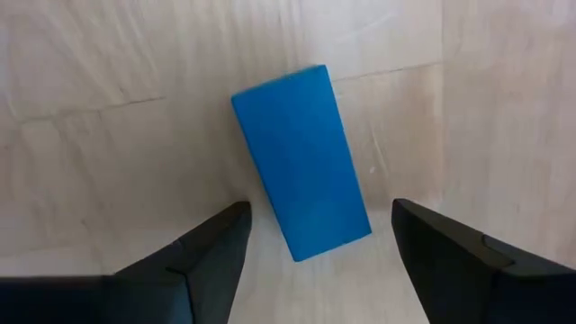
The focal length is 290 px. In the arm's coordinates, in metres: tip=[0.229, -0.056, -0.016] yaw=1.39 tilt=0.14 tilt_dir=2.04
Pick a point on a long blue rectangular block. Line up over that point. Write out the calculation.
Long blue rectangular block: pixel (286, 109)
Where the gripper would land: (317, 212)
Offset right in the image: about -0.013 m
Offset up in the image: about 0.040 m
Image right, in the arm's axes = (cos(yaw), sin(yaw)) = (cos(1.39), sin(1.39)) = (0.180, 0.984)
Image up, in the arm's axes = (-sin(yaw), cos(yaw)) = (-0.984, 0.180)
Move = offset right * image right + offset up * image up = -0.013 * (0.180, 0.984) + 0.040 * (-0.984, 0.180) = (-0.042, -0.006) m
Goal = tip + move = (0.229, -0.056) + (-0.042, -0.006) = (0.187, -0.062) m
Distance to move = sqrt((-0.042)^2 + (-0.006)^2) = 0.042 m
Lined up to begin with (within 0.02 m)? 0.042 >= 0.02, so no
